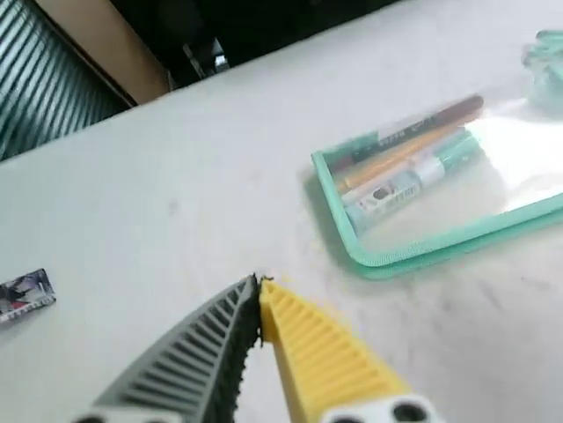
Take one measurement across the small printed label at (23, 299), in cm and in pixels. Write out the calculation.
True size ≈ 3.3 cm
Endpoints: (16, 278), (28, 312)
Apparent size = √((28 - 16)² + (312 - 278)²) = 36 px
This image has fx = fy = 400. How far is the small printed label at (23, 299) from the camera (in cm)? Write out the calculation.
Depth = focal length × true size / apparent size = 400 × 3.3 / 36 = 36.7 cm
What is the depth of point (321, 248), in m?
0.31
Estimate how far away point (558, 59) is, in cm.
35.9
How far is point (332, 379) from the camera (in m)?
0.09
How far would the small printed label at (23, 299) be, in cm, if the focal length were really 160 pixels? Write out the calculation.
Depth = focal length × true size / apparent size = 160 × 3.3 / 36 = 14.7 cm
